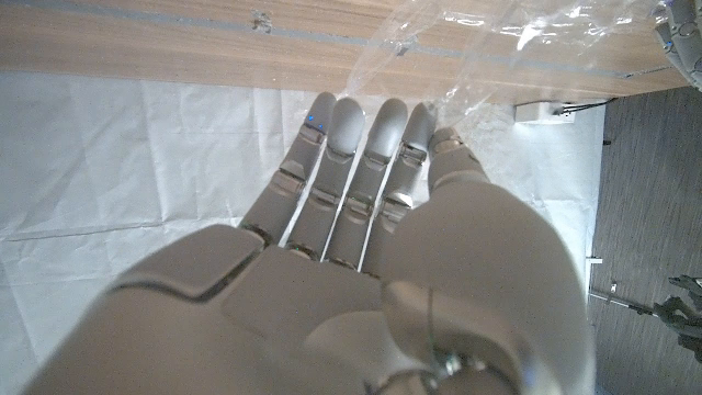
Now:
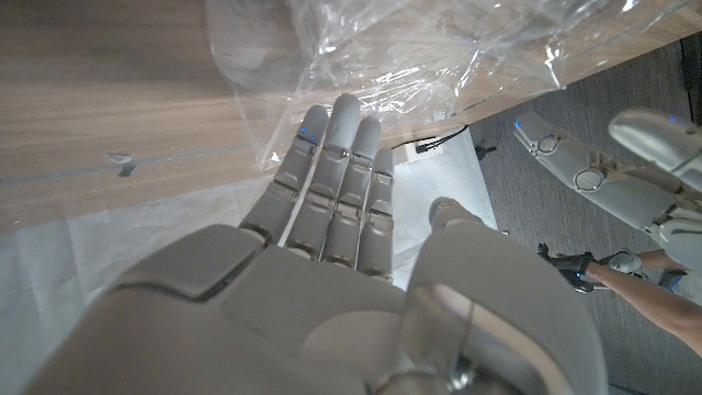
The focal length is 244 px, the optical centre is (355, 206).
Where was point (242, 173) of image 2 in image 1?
[409, 87]
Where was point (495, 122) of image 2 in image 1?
[622, 113]
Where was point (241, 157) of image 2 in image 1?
[443, 67]
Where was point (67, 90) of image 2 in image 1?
out of view
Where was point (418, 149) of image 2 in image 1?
[551, 110]
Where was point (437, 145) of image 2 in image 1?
[570, 111]
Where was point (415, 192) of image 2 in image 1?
[528, 154]
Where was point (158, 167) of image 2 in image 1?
[400, 57]
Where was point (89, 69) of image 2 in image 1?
out of view
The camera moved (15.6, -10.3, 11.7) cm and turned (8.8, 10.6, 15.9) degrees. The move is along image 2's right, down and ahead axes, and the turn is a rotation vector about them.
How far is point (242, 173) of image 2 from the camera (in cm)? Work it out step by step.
In image 1: (409, 87)
Lens distortion: small, but non-square pixels can throw off triangulation
Estimated depth ≈ 42.3 cm
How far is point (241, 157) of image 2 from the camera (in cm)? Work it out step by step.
In image 1: (443, 67)
Lens distortion: small, but non-square pixels can throw off triangulation
Estimated depth ≈ 30.9 cm
